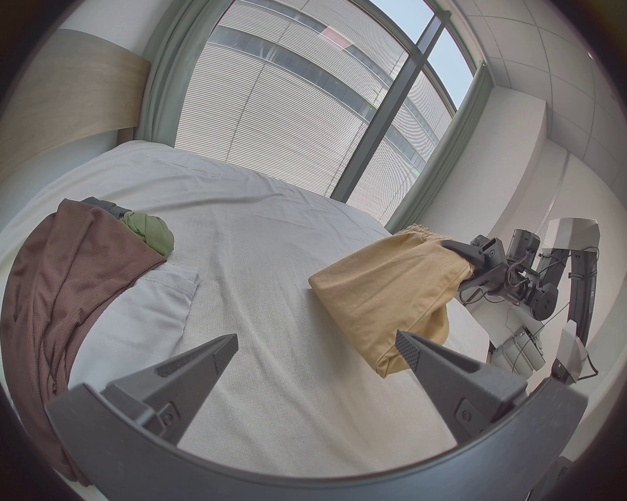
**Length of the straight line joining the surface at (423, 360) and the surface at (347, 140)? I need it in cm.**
approx. 153.2 centimetres

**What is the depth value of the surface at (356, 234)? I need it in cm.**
approx. 86.4 centimetres

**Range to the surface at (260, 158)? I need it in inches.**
approx. 42.5 inches

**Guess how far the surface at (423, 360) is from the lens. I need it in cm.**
approx. 6.4 centimetres

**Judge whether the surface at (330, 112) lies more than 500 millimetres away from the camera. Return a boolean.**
true

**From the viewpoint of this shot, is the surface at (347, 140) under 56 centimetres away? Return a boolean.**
false

